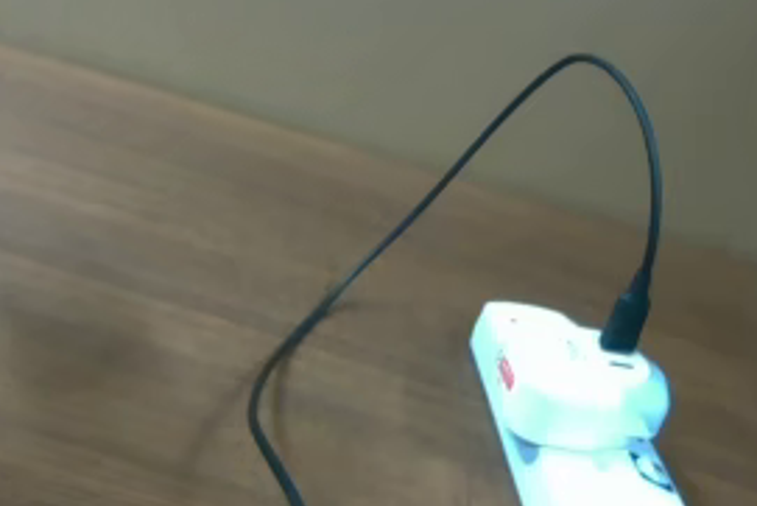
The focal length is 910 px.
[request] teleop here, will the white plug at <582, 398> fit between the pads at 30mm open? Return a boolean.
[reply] false
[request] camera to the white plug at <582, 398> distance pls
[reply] 14.2in
